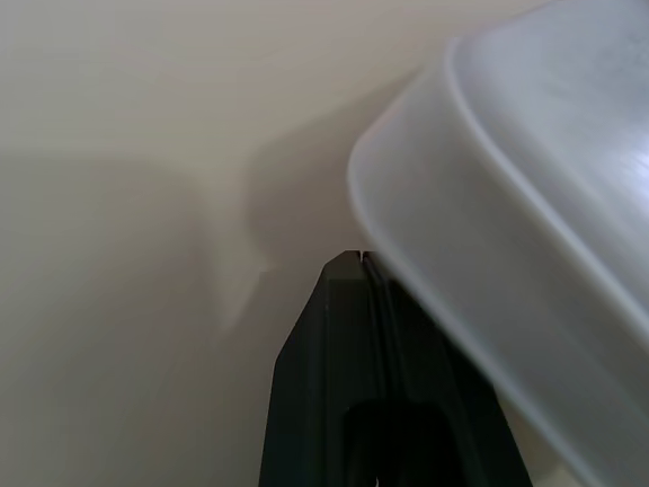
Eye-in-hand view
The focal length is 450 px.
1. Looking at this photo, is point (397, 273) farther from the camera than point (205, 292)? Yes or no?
no
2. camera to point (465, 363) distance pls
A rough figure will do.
roughly 6 cm
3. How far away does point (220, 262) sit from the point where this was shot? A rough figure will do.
roughly 10 cm
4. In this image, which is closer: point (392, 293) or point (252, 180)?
point (392, 293)
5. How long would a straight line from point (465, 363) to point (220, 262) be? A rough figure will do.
roughly 6 cm
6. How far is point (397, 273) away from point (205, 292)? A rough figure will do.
roughly 4 cm
